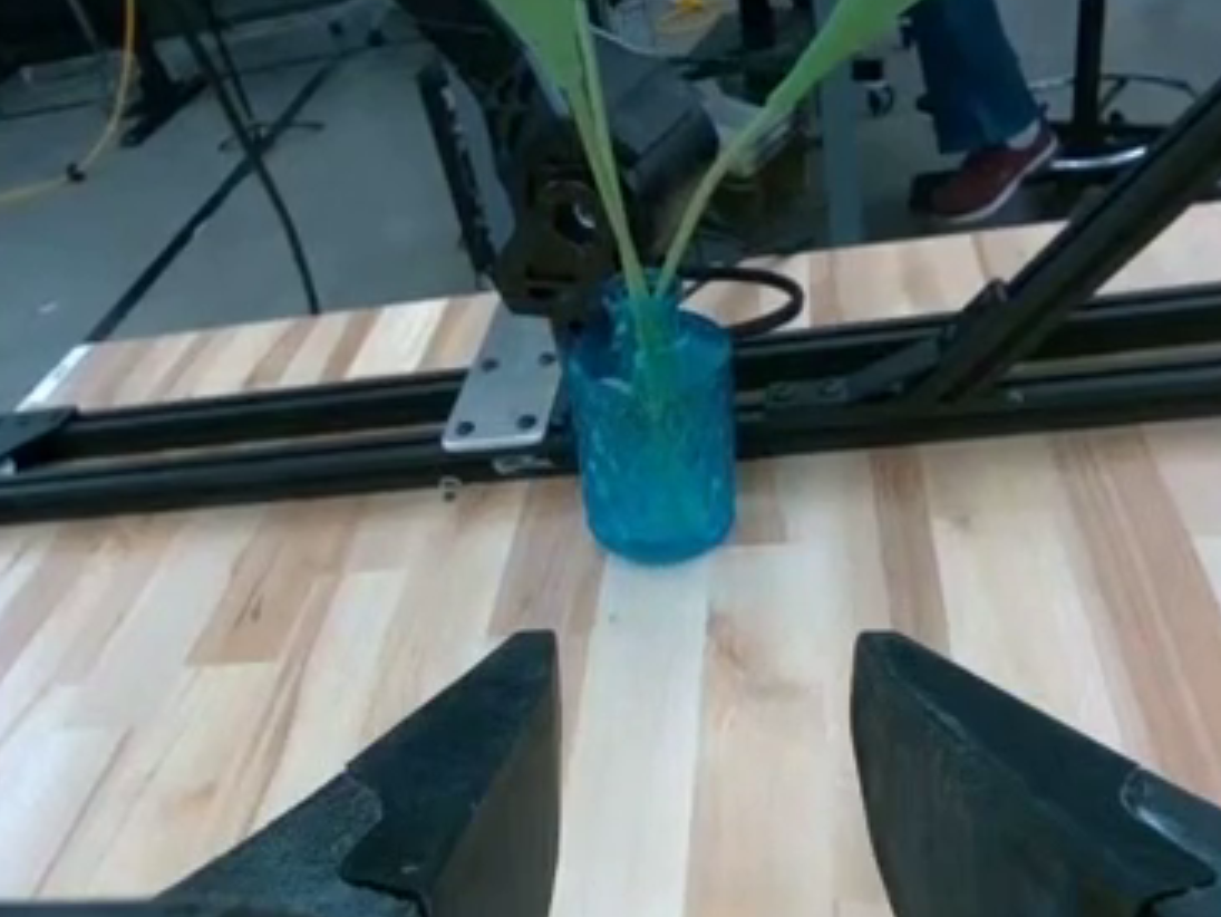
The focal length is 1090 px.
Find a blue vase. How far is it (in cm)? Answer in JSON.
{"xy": [653, 443], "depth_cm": 41.5}
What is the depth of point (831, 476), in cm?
46.5
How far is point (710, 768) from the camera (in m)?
0.360
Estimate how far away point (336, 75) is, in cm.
438.1
